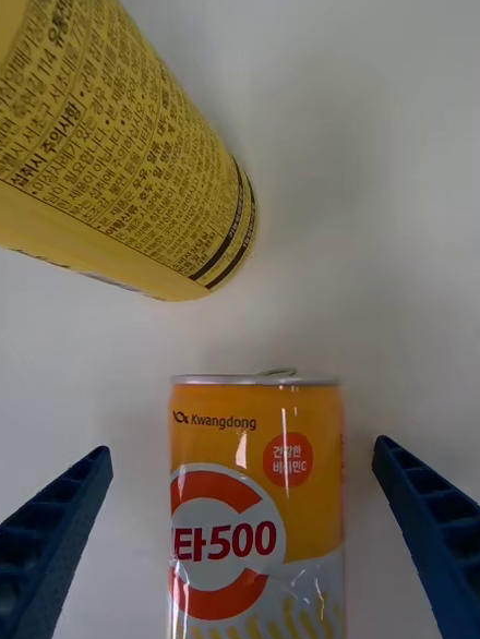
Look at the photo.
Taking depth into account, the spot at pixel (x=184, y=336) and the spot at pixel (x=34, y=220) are 92 millimeters apart.
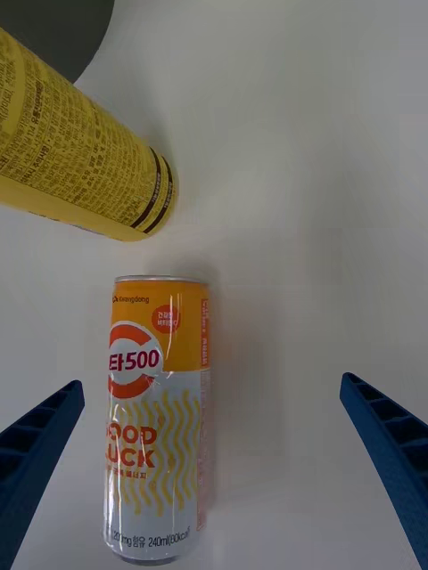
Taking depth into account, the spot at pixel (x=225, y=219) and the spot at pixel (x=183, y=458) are 132 millimeters apart.
